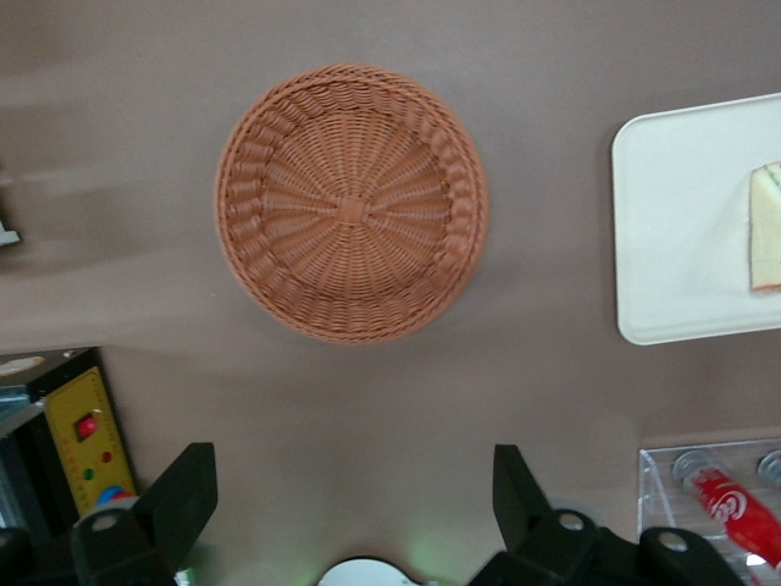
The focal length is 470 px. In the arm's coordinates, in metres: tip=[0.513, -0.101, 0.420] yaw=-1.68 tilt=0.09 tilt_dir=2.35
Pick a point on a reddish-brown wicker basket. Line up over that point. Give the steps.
Reddish-brown wicker basket: pixel (354, 195)
Going straight down, the gripper lands at: (401, 262)
Gap right in the image ≈ -0.054 m
Gap up in the image ≈ 0.077 m
Image right, in the arm's axes = (cos(yaw), sin(yaw)) = (cos(-1.68), sin(-1.68)) = (-0.109, -0.994)
Image up, in the arm's axes = (-sin(yaw), cos(yaw)) = (0.994, -0.109)
Move = gap right * image right + gap up * image up = -0.054 * (-0.109, -0.994) + 0.077 * (0.994, -0.109) = (0.082, 0.045) m
Goal = tip + move = (0.513, -0.101) + (0.082, 0.045) = (0.595, -0.056) m
Length of the move = sqrt(0.082^2 + 0.045^2) = 0.094 m
Already lined up (within 0.02 m)? 0.094 >= 0.02, so no
